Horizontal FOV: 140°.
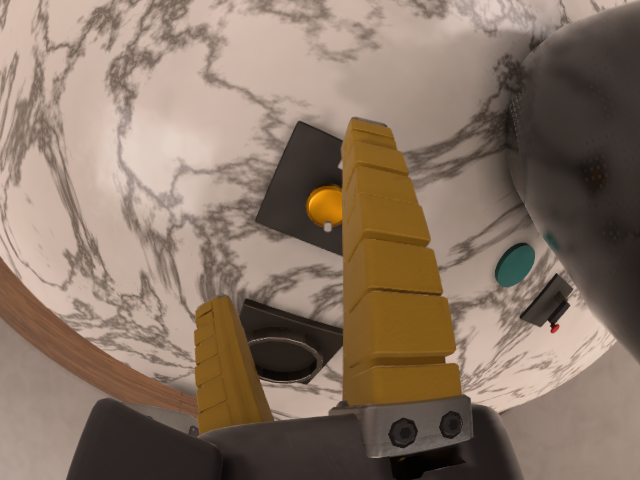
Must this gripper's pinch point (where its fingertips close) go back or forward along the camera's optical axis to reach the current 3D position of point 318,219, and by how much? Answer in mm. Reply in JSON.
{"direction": "forward", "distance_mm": 68}

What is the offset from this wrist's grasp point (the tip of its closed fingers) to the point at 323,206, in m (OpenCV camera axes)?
(-0.002, -0.043, 0.063)

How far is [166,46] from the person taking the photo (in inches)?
6.14

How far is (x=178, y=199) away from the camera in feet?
0.75

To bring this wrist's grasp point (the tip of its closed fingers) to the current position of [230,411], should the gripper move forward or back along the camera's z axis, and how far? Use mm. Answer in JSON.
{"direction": "back", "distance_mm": 66}

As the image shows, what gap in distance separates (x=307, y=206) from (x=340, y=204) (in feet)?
0.09

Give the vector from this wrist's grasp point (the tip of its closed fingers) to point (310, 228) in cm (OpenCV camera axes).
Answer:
(-1.3, -2.7, 10.1)

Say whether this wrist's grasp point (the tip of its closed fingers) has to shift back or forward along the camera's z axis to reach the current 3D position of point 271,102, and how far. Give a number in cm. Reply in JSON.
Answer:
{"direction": "forward", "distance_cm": 5.1}

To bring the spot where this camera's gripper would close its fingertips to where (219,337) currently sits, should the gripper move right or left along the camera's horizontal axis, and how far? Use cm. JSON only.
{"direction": "left", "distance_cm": 5.1}

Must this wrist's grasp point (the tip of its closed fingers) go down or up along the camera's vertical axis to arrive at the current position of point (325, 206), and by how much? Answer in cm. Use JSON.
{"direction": "up", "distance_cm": 4.3}

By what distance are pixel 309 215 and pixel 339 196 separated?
0.03 m

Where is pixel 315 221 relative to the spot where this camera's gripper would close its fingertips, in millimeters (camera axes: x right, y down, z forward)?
(-8, -31, 69)

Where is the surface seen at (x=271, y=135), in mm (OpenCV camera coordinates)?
(-41, -87, 205)

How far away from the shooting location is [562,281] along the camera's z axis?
0.997 feet

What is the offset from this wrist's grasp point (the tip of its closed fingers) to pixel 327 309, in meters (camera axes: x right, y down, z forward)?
(0.005, 0.066, 0.165)

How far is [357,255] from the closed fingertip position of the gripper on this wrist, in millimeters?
85

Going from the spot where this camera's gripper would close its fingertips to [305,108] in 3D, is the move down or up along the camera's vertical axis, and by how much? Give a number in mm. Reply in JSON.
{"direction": "up", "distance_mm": 124}

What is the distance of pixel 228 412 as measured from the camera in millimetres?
74

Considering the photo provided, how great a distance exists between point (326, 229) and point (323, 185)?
0.113 ft

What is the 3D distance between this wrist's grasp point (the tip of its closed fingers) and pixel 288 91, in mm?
147
